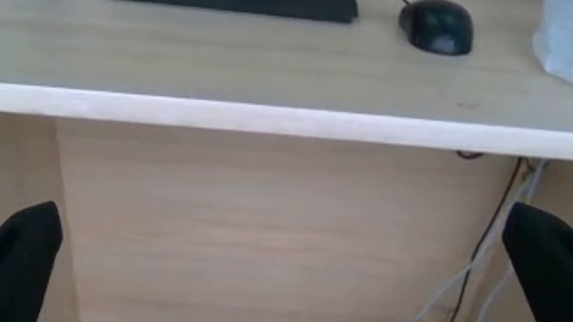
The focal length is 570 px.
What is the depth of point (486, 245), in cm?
90.6
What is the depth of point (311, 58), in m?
0.410
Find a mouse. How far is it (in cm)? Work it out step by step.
Pixel: (433, 20)
Edge pixels: (402, 27), (472, 27)
Size in pixels = 472 - 402 = 70 px
Physical size ≈ 5.3 cm
Depth = focal length * physical size / size in pixels = 570 * 5.3 / 70 = 43.2 cm
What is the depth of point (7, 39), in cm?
39.4
